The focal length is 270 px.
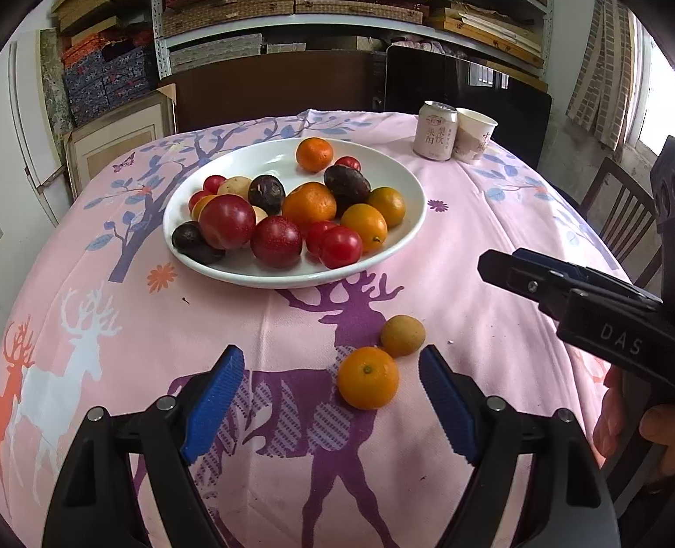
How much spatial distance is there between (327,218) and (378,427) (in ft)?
0.513

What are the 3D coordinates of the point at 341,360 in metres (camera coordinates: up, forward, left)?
(-0.056, 0.168, -0.003)

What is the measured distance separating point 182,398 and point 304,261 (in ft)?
0.490

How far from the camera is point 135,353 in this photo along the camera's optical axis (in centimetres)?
15.6

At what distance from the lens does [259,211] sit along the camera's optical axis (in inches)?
8.30

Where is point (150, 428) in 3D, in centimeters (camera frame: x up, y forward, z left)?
(-4.6, 5.7, 5.6)

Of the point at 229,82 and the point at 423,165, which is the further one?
the point at 229,82

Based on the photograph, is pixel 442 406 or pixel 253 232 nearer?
pixel 442 406

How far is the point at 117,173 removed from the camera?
0.360 meters

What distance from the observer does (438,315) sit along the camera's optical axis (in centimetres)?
19.3

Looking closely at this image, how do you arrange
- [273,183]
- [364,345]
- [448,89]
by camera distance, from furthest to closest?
[448,89]
[273,183]
[364,345]

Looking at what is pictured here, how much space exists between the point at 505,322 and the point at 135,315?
308 mm

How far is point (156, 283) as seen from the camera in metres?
0.200

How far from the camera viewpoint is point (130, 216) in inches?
10.47

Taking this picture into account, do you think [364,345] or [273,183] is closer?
[364,345]

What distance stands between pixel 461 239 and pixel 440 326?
0.367 feet

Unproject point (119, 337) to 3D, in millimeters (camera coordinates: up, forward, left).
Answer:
(-51, 162, 178)

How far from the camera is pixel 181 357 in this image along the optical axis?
159mm

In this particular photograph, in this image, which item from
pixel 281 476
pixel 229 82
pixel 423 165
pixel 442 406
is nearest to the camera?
pixel 442 406

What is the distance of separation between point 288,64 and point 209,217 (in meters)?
1.024

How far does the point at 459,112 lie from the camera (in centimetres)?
33.6

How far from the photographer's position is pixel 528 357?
16.6 cm

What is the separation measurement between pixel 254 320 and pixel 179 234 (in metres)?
0.086
